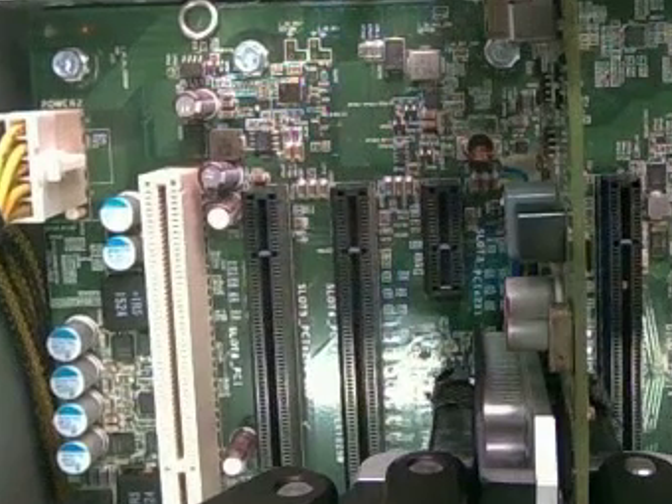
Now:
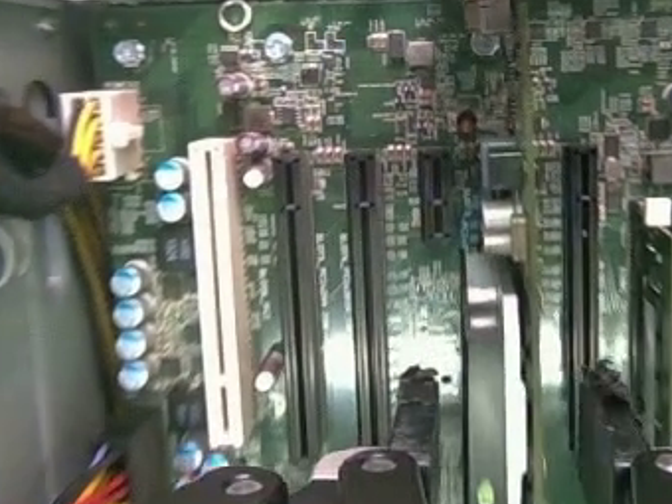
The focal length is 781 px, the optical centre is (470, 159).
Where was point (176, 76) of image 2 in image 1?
[128, 93]
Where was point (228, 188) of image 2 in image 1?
[187, 230]
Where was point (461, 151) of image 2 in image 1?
[473, 183]
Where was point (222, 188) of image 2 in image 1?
[180, 230]
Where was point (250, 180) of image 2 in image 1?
[215, 220]
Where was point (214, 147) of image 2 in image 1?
[170, 179]
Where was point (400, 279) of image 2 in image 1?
[399, 339]
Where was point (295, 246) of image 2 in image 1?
[270, 299]
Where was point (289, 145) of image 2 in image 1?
[264, 176]
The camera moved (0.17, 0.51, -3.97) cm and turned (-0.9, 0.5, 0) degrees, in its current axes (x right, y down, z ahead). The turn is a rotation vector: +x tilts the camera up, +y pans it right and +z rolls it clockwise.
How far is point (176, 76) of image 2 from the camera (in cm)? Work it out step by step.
Match in image 1: (128, 93)
Lens distortion: small
Without the rotation = (128, 93) rotated by (0.9, -0.5, 0) degrees = (119, 80)
Parallax in x = 119 - 176 = -57 px
Pixels from centre = 119 - 470 = -351 px
Depth = (focal length * move right - pixels from centre * move ahead) / parallax = (781 * 0.17 - (-351) * (-3.97)) / (-57) = (132.77 - 1393.47) / (-57) = -1260.7 / (-57) = 22.1 cm
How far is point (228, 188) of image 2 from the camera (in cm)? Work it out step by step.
Match in image 1: (187, 230)
Lens distortion: small
Without the rotation = (187, 230) rotated by (0.9, -0.5, 0) degrees = (180, 218)
Parallax in x = 180 - 228 = -48 px
Pixels from centre = 180 - 470 = -290 px
Depth = (focal length * move right - pixels from centre * move ahead) / parallax = (781 * 0.17 - (-290) * (-3.97)) / (-48) = (132.77 - 1151.3) / (-48) = -1018.53 / (-48) = 21.2 cm
